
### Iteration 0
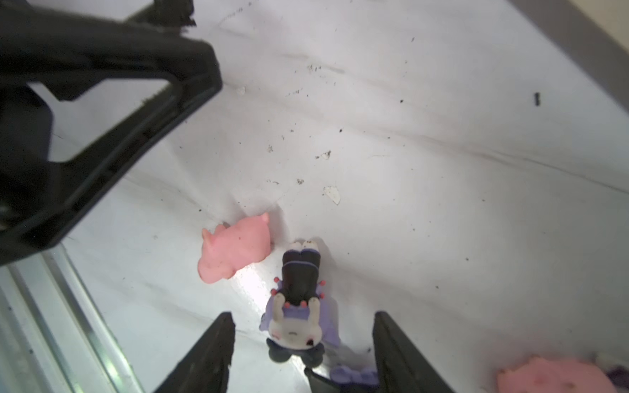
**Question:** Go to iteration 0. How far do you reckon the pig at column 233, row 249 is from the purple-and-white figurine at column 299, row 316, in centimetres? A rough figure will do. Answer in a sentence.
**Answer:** The Euclidean distance from the pig at column 233, row 249 to the purple-and-white figurine at column 299, row 316 measures 5 centimeters.

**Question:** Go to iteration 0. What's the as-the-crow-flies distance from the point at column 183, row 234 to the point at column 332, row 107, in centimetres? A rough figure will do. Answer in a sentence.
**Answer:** The point at column 183, row 234 and the point at column 332, row 107 are 13 centimeters apart.


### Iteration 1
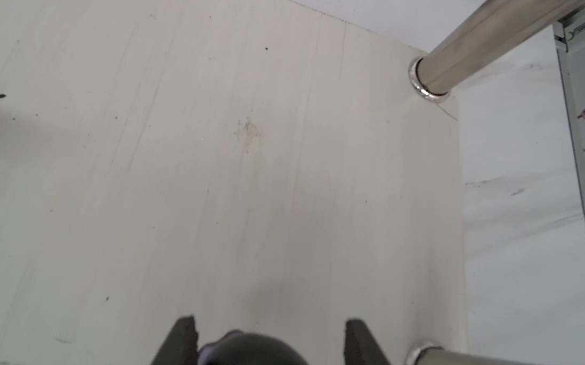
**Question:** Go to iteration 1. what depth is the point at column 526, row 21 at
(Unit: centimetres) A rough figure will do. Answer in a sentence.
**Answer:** The z-distance from the camera to the point at column 526, row 21 is 16 centimeters.

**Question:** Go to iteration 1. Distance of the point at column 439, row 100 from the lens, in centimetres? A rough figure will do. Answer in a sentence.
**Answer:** The point at column 439, row 100 is at a depth of 23 centimeters.

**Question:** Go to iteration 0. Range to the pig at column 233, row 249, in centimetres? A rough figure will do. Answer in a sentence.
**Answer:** The pig at column 233, row 249 has a depth from the camera of 13 centimeters.

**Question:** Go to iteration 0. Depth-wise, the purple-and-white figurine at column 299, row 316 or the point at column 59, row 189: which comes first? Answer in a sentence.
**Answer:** The nearer to the camera, of the purple-and-white figurine at column 299, row 316 and the point at column 59, row 189, is the point at column 59, row 189.

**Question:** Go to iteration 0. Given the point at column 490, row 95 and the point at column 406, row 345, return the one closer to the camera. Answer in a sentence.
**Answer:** Checking the point at column 490, row 95 against the point at column 406, row 345, the one with less depth is the point at column 406, row 345.

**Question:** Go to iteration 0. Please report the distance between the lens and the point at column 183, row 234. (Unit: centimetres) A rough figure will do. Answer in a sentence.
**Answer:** The point at column 183, row 234 appears at a camera distance of 16 centimeters.

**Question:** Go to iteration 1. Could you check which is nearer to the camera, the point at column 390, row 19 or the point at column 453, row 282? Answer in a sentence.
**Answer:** Between the point at column 390, row 19 and the point at column 453, row 282, the one more in the foreground is the point at column 453, row 282.

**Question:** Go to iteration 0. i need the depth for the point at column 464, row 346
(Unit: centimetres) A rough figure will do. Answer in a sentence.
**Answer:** The distance between the lens and the point at column 464, row 346 is 15 centimeters.

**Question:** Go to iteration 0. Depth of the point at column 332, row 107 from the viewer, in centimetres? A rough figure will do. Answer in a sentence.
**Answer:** The point at column 332, row 107 has a depth from the camera of 16 centimeters.

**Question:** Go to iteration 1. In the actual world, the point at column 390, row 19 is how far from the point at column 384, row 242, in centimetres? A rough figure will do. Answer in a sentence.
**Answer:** The 3D distance between the point at column 390, row 19 and the point at column 384, row 242 comes to 22 centimeters.

